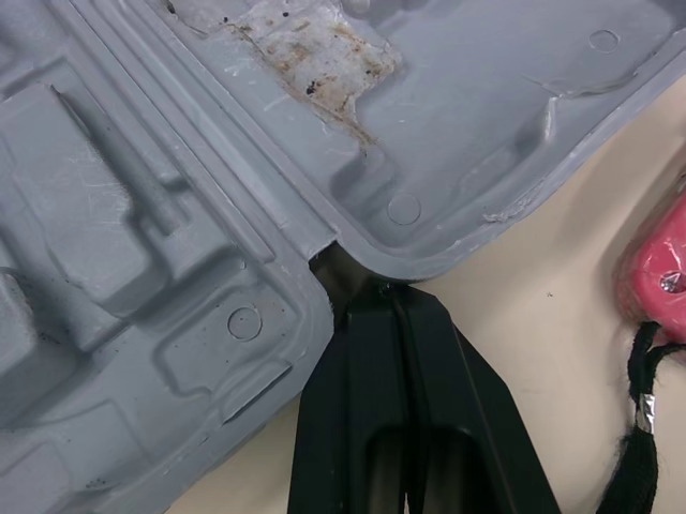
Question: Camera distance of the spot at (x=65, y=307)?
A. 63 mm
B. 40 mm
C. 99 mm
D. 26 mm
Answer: C

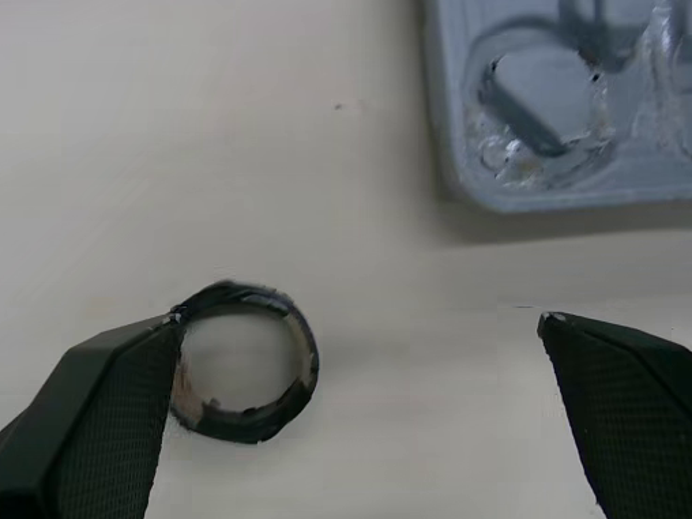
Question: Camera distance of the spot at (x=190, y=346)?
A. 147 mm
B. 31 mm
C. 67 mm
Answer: A

